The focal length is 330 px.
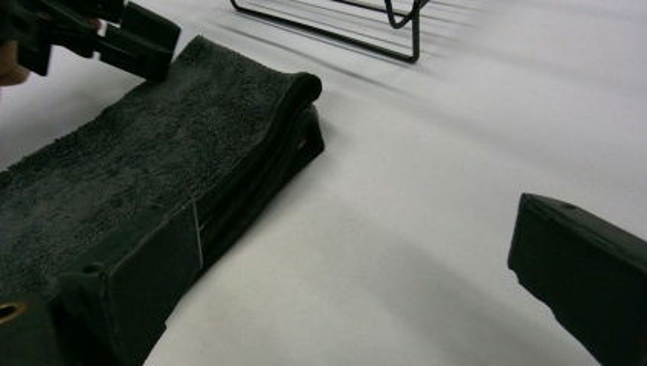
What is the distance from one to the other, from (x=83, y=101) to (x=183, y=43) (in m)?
0.099

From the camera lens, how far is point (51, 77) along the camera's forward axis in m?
0.321

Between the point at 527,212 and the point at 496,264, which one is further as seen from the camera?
the point at 496,264

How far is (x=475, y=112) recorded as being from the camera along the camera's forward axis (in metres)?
0.182

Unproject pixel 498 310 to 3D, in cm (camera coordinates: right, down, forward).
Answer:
(6.7, 4.8, 12.5)

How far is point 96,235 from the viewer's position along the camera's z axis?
0.560ft

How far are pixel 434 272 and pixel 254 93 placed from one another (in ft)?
0.461

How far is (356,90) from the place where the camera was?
213 mm

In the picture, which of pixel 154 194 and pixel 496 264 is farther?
pixel 154 194

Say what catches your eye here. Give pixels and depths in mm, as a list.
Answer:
- dark towel (130, 153): 202 mm

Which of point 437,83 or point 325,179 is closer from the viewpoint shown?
point 325,179

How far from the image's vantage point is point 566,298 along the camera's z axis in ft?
0.249

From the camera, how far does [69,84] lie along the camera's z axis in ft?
1.002

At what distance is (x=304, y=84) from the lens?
6.84 inches

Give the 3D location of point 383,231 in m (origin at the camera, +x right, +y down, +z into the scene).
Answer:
(0.029, 0.022, 0.154)

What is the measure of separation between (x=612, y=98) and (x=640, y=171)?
4.6 cm

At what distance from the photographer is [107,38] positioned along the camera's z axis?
0.204 metres

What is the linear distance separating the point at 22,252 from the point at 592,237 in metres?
0.243
